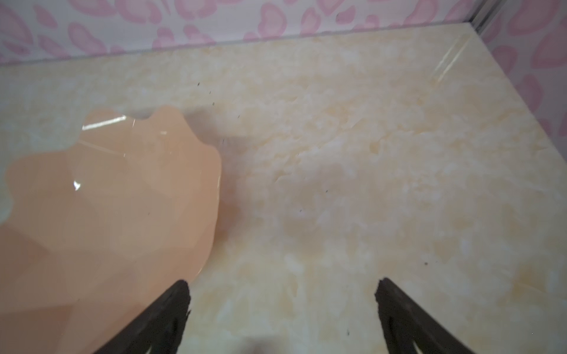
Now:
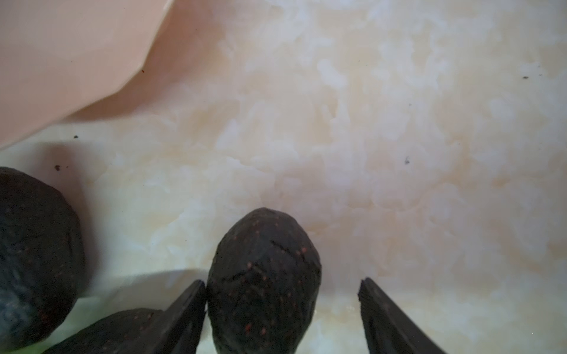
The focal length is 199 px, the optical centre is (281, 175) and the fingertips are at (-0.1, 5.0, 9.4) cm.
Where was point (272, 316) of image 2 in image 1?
out of view
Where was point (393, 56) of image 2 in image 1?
[333, 249]
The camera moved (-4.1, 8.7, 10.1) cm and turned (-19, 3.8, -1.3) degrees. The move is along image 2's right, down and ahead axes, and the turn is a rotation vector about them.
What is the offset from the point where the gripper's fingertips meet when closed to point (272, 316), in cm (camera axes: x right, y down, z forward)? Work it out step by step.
Same point in image 1: out of view, so can't triangulate
Estimated depth ≈ 7.6 cm
Right of the camera ≈ -0.4 cm
Down from the camera ≈ 5.1 cm
From the fingertips = (right, down, depth) − fingertips = (-0.4, 5.1, 7.6) − (-0.1, 5.0, 9.4) = (-0.3, 0.1, -1.8) cm
Between the fingers? yes
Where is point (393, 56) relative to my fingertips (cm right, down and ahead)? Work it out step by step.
Same point in image 1: (333, 249)
Lens distortion: small, but non-square pixels can throw off triangulation
Estimated depth ≈ 15.1 cm
Right of the camera ≈ 8.5 cm
Down from the camera ≈ -8.5 cm
From the fingertips = (right, down, depth) − fingertips = (8.5, -8.5, 15.1) − (-0.1, 5.0, 9.4) = (8.6, -13.5, 5.7) cm
Between the fingers? no
